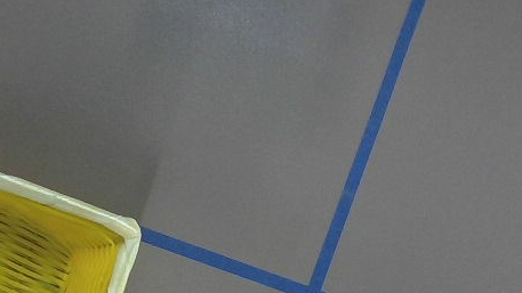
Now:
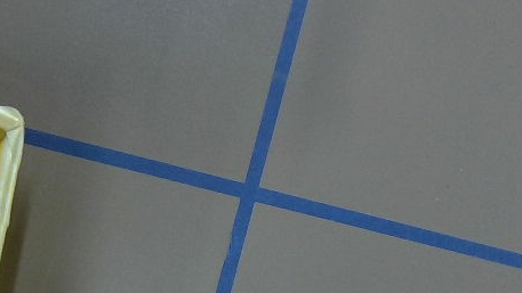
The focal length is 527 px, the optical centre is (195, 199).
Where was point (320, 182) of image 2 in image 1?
[375, 292]
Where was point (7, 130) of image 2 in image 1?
[126, 238]
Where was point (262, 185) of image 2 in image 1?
[324, 289]
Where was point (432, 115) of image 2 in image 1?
[480, 240]
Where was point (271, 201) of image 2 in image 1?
out of view
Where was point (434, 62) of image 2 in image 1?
[485, 193]
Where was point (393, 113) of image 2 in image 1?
[446, 235]
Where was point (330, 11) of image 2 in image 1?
[398, 141]
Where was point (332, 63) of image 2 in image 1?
[396, 186]
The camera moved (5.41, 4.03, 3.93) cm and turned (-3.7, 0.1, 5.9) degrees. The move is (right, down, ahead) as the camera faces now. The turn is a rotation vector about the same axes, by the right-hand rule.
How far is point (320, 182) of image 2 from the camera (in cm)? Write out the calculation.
Match in image 1: (375, 292)
Lens distortion: small
Without the rotation = (375, 292) rotated by (3.7, -0.1, -5.9) degrees = (379, 239)
Parallax in x = 379 - 320 = 59 px
Pixels from centre = 379 - 195 = 184 px
Depth = (focal length * move right - pixels from centre * move ahead) / parallax = (527 * 5.41 - 184 * 3.93) / 59 = (2851.07 - 723.12) / 59 = 2127.95 / 59 = 36.1 cm
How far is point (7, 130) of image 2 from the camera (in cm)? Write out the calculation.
Match in image 1: (126, 238)
Lens distortion: small
Without the rotation = (126, 238) rotated by (3.7, -0.1, -5.9) degrees = (128, 211)
Parallax in x = 128 - 7 = 121 px
Pixels from centre = 128 - 195 = -67 px
Depth = (focal length * move right - pixels from centre * move ahead) / parallax = (527 * 5.41 - (-67) * 3.93) / 121 = (2851.07 - (-263.31)) / 121 = 3114.38 / 121 = 25.7 cm
